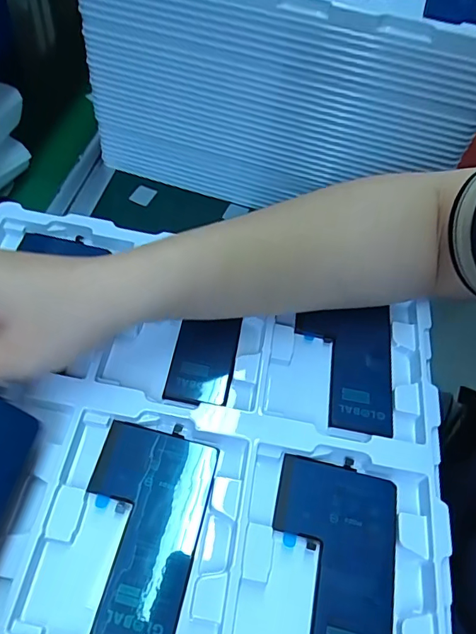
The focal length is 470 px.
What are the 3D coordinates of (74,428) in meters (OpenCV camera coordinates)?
(-0.094, 0.065, 0.258)

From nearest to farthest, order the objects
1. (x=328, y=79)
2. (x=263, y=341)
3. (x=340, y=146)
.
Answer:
(x=263, y=341) < (x=328, y=79) < (x=340, y=146)

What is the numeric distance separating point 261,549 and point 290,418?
0.077 m

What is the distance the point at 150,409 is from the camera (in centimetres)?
26.9

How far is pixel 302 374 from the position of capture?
30.8cm

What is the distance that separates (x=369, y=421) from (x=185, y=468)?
116mm

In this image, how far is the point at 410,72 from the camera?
362 mm

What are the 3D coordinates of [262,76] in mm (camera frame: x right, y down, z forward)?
(18, -184, 394)

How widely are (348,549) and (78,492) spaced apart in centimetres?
14.7

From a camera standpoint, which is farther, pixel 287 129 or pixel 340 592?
pixel 287 129

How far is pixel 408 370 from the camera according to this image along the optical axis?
1.044 feet

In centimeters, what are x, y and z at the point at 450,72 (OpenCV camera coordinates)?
(14.4, -16.5, 35.7)

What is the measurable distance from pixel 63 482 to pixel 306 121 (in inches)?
13.32

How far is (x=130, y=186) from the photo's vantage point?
1.671 ft

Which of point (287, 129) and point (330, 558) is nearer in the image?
point (330, 558)

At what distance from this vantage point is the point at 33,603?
21.1 centimetres

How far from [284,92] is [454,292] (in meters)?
0.207

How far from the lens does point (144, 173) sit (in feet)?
1.621

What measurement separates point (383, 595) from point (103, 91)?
1.474ft

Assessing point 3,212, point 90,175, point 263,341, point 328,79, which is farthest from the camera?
point 90,175

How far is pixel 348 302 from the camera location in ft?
1.044

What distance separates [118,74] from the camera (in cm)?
43.0

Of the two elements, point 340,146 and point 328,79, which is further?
point 340,146
